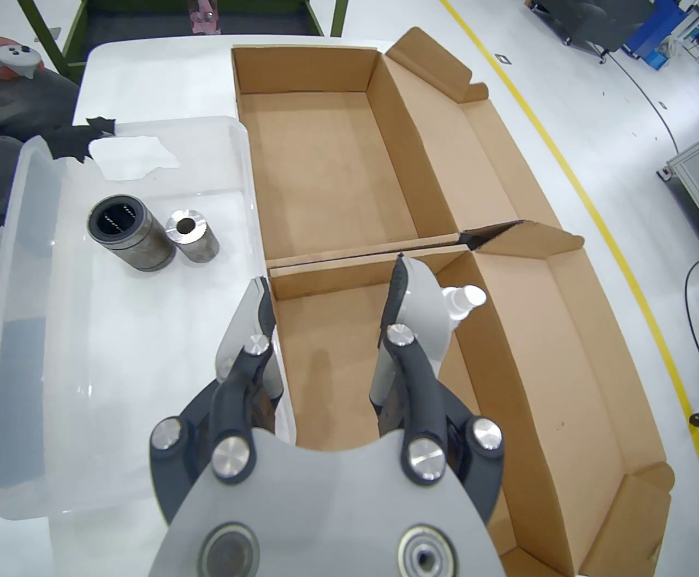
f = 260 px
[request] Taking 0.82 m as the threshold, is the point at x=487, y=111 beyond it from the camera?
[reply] no
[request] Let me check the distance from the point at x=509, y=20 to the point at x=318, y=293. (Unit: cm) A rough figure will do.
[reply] 343
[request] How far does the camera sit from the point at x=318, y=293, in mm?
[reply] 300
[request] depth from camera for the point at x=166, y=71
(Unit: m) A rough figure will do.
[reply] 0.39
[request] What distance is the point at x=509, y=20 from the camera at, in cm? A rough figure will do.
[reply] 216
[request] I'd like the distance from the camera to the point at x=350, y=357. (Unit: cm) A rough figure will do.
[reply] 29
